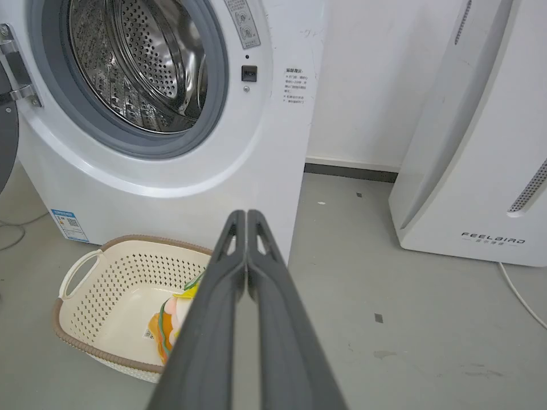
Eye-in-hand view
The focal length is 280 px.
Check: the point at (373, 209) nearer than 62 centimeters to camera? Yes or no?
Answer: no
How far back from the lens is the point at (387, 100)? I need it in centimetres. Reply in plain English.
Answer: The point at (387, 100) sits about 87.9 centimeters away.
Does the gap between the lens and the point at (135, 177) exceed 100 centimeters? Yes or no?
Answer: no
